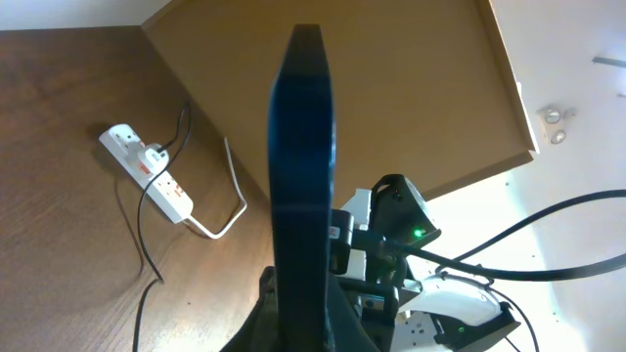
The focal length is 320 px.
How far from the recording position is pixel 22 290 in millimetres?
352

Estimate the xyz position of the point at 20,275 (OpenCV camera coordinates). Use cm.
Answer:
(-33.2, 11.2, 35.6)

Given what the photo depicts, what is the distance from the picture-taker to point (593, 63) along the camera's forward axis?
2175mm

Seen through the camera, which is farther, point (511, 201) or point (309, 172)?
point (511, 201)

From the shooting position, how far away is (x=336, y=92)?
0.88 m

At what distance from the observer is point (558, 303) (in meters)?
2.44

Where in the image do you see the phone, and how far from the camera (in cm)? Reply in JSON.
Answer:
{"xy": [302, 167], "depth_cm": 5.1}

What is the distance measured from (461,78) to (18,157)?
0.92m

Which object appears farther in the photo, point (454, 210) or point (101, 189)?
point (454, 210)

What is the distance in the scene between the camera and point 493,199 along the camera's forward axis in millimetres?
2301

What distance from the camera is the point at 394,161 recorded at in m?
0.95

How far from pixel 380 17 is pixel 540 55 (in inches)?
80.40

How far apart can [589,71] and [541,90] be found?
12.08 inches

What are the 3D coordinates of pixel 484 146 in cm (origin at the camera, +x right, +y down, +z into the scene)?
(48.8, -8.7, 90.1)

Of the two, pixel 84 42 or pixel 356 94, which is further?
pixel 356 94

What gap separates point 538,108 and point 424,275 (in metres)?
2.55

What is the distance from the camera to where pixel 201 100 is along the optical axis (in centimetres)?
92.3

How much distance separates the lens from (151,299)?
48.8 centimetres
